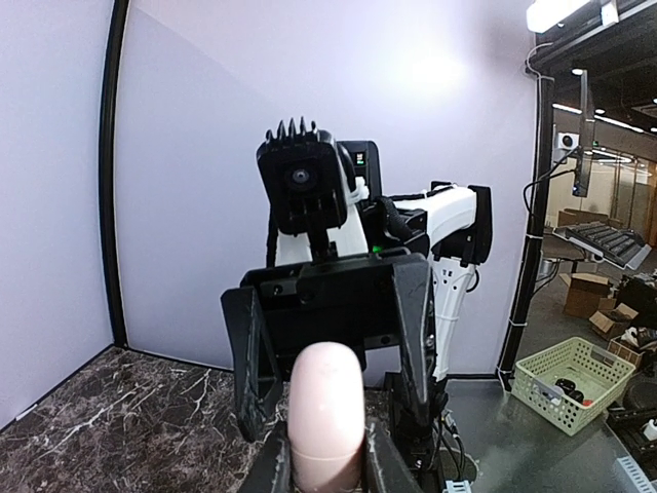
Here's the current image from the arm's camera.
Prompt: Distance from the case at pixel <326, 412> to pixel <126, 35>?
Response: It comes to 99 cm.

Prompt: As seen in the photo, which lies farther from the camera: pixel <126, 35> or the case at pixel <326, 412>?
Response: Farther: pixel <126, 35>

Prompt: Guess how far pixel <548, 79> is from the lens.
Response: Approximately 58 cm.

